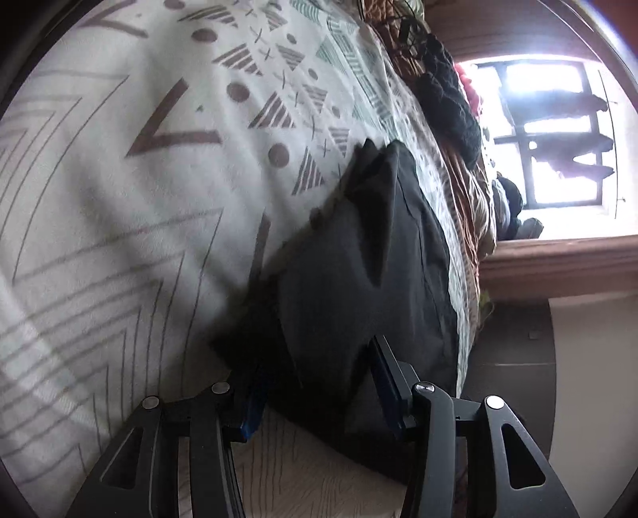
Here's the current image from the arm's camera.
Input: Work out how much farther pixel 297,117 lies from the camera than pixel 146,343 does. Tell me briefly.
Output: Around 8.1 cm, I think.
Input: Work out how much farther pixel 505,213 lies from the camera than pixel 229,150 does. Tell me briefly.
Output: Around 129.6 cm, I think.
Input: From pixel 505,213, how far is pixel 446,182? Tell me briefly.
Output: Around 128.8 cm, point to point.
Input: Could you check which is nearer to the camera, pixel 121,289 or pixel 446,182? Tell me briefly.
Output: I'd say pixel 121,289.
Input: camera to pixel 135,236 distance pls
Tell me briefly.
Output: Looks like 7.5 cm.
